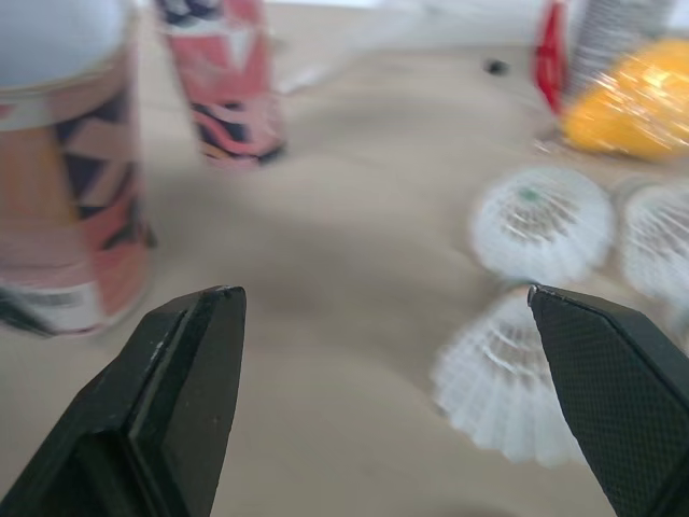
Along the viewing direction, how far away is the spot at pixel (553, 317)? about 9.1 centimetres
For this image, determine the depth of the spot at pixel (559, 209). about 21.4 centimetres
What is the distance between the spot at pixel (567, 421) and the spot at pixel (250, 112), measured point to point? about 26.0 centimetres
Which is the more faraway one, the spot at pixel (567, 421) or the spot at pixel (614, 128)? the spot at pixel (614, 128)
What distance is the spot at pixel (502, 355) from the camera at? about 17.5 centimetres
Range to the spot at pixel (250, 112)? about 28.1 centimetres
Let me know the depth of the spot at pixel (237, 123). about 28.1 centimetres
